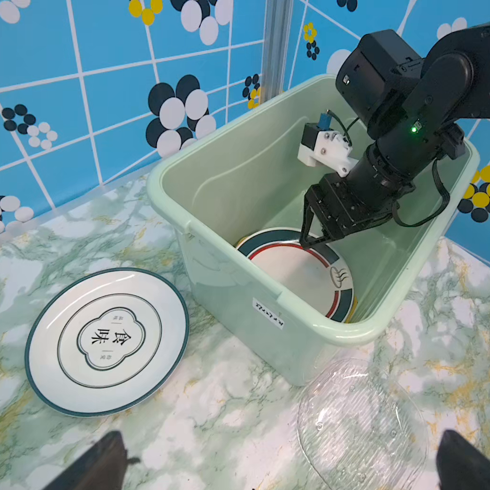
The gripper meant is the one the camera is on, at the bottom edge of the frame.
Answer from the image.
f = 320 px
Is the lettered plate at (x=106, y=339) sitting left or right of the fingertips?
left
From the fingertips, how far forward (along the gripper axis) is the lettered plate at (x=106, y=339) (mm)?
259 millimeters
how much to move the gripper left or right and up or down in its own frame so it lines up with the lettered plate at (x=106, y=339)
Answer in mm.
214 millimeters left, 170 millimeters down
